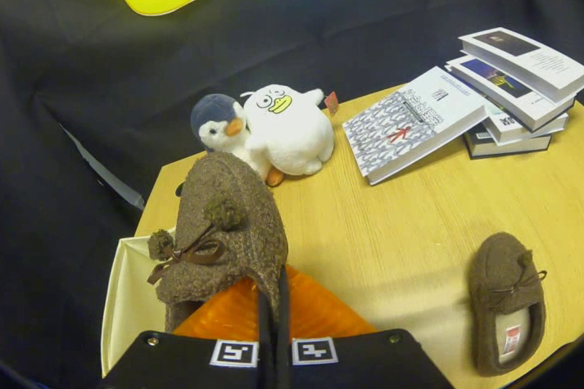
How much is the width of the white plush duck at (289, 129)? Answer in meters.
0.151 m

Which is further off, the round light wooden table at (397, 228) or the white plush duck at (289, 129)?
the white plush duck

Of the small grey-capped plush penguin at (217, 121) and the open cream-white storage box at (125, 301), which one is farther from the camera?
the small grey-capped plush penguin

